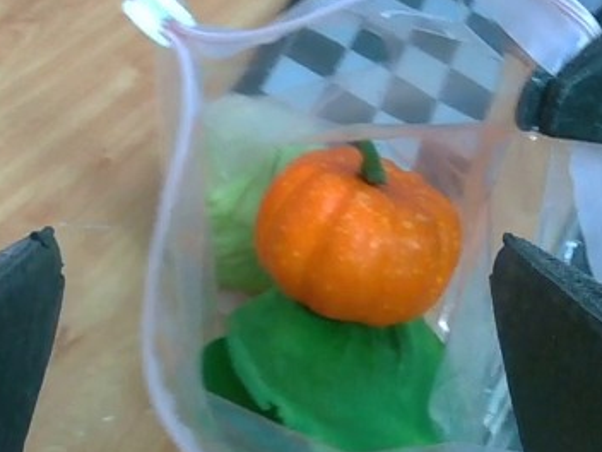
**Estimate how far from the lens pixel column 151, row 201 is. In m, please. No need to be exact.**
Roughly 0.43 metres

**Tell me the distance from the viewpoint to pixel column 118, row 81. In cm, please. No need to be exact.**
Roughly 46 centimetres

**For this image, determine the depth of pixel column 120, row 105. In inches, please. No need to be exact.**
Roughly 18 inches

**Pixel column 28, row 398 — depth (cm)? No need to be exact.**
Roughly 13 centimetres

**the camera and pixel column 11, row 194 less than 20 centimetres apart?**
No

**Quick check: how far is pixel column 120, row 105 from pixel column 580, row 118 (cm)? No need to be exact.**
Roughly 34 centimetres

